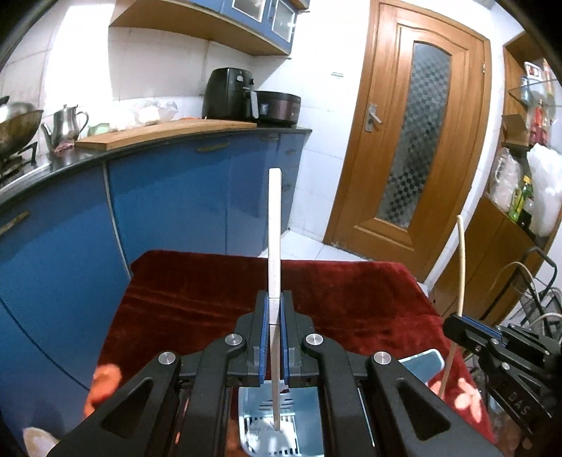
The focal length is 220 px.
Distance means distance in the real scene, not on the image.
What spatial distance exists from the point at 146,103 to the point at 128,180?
63.9cm

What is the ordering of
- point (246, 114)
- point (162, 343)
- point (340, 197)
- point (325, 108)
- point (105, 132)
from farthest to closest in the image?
1. point (340, 197)
2. point (325, 108)
3. point (246, 114)
4. point (105, 132)
5. point (162, 343)

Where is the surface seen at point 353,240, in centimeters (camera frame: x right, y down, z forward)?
(55.5, 0.3, 148.5)

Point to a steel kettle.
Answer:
[66, 124]

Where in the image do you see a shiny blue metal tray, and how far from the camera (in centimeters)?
[285, 422], 18.1 centimeters

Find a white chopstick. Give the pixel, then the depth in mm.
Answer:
[274, 229], 120 mm

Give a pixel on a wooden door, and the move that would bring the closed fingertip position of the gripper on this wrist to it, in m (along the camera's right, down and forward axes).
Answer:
[414, 140], offset (0.831, -0.633, 0.877)

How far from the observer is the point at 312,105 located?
1.188m

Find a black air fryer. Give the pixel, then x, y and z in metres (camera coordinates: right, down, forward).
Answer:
(230, 93), at (-0.211, -0.678, 0.821)

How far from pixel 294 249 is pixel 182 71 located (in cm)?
133.3

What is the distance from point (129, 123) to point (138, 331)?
2.046ft

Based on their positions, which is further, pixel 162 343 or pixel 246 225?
pixel 246 225

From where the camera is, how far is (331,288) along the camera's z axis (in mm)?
372

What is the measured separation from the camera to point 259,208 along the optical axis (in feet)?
3.728

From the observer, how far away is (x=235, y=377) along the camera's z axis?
6.6 cm

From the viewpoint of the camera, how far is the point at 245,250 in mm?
1162

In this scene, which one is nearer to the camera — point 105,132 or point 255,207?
point 105,132

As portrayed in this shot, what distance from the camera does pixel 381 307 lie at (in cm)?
34.0

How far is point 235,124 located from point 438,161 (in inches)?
45.93

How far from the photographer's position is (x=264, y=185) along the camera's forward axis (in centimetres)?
107.0

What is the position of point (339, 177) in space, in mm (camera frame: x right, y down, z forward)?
(414, -411, 1330)

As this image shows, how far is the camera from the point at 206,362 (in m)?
0.065
